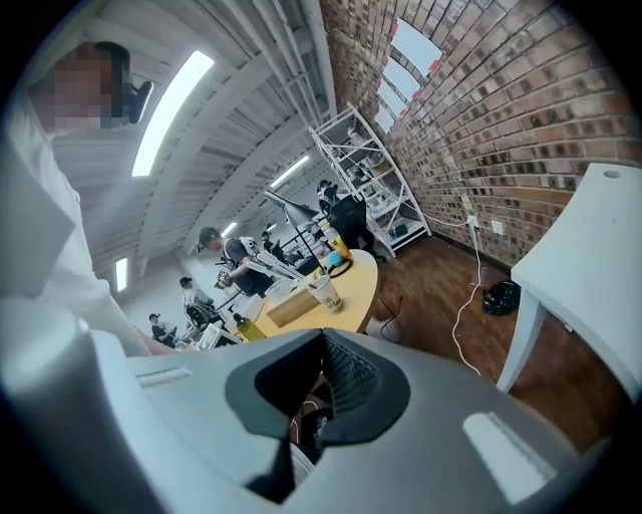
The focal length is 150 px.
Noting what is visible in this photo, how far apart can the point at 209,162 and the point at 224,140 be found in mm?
509

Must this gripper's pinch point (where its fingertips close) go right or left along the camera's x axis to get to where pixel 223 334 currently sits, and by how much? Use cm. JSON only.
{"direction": "left", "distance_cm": 18.3}

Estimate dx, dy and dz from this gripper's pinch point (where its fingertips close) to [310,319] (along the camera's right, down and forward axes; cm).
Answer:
(-3.6, 16.9, 39.1)

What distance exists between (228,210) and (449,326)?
4.684 meters

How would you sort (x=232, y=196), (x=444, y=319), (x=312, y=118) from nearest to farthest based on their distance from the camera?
(x=444, y=319) → (x=312, y=118) → (x=232, y=196)

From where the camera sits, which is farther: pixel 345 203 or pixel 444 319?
pixel 345 203

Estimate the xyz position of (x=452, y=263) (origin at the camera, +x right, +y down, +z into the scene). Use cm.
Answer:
(123.3, 7.7, 118.0)

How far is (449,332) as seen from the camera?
0.740m

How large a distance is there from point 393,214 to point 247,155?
3.099 m

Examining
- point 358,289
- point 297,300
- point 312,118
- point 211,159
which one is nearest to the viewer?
point 358,289

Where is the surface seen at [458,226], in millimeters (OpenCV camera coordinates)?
(1253, -268, 1109)

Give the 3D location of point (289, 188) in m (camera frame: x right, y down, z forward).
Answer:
(-0.902, -1.802, 3.813)

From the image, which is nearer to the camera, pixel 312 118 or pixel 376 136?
pixel 376 136

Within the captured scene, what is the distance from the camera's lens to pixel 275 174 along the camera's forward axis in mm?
3612

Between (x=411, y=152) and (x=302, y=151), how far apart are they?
323.2cm

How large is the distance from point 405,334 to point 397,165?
184.1 centimetres

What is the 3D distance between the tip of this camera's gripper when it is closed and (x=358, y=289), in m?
0.398

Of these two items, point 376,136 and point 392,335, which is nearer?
point 392,335

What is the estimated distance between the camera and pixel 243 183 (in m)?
2.929

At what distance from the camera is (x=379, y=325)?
3.765ft

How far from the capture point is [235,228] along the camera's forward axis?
12.817ft

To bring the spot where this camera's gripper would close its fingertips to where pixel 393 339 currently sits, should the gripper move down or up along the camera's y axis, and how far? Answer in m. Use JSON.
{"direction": "down", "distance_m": 0.558}

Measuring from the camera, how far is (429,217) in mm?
1608

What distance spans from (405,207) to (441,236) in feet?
2.612

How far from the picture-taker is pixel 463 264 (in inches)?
42.20

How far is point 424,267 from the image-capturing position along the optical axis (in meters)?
1.416

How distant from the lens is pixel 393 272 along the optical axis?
170.6 cm
